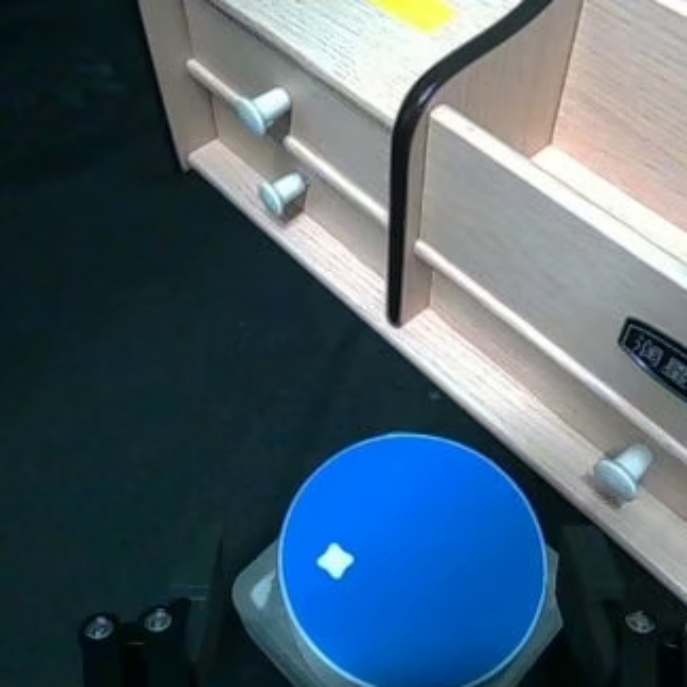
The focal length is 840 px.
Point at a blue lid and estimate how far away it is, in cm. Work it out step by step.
Position in the image: (412, 552)
Edge pixels: (280, 565), (545, 565)
Span in pixels = 545 − 280 = 265 px
True span ≈ 5.2 cm
Depth = focal length × true span / span in pixels = 840 × 5.2 / 265 = 16.5 cm
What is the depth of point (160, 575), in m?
0.22
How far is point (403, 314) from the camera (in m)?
0.26
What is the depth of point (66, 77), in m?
0.35
